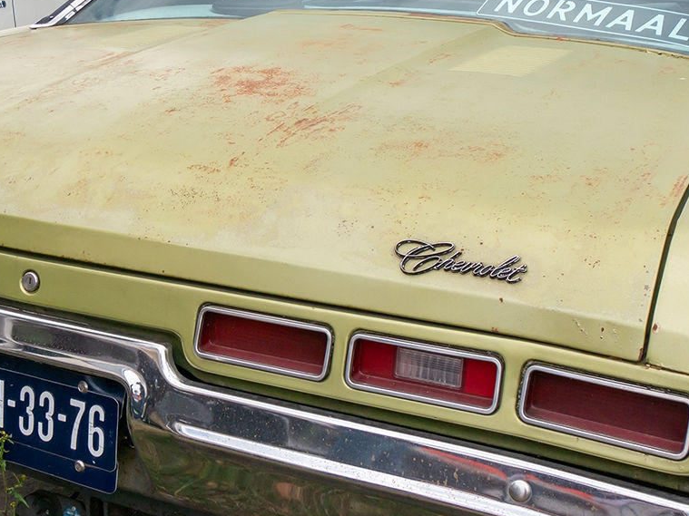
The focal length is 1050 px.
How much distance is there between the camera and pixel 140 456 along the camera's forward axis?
5.70ft

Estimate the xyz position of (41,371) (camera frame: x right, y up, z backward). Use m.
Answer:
(-0.52, -0.20, -1.78)

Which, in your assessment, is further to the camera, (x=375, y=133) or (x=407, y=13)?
(x=407, y=13)

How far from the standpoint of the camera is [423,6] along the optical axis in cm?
280

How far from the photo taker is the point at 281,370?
1.60 meters

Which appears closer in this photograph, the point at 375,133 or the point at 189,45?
the point at 375,133

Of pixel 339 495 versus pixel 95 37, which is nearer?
pixel 339 495

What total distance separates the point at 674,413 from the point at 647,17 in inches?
54.9

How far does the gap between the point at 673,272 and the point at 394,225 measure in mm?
386

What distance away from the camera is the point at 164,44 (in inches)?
99.1

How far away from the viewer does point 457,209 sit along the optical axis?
159 centimetres

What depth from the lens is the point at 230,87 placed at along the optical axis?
2.09 meters

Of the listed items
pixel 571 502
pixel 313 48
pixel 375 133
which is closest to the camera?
pixel 571 502

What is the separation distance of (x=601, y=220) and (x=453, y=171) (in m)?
0.25

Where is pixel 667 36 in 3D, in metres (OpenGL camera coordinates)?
(0.74, 0.51, -2.51)

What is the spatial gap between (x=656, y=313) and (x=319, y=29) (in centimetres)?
138

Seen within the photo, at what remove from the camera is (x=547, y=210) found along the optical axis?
1.57 meters

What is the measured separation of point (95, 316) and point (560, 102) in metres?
0.95

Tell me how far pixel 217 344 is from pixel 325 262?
23 cm

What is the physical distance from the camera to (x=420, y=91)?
2.07 meters

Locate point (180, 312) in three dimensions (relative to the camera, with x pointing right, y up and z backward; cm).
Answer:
(-26, -9, -164)

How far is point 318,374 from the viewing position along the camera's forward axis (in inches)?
62.3

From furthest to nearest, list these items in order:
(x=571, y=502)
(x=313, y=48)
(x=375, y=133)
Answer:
(x=313, y=48), (x=375, y=133), (x=571, y=502)
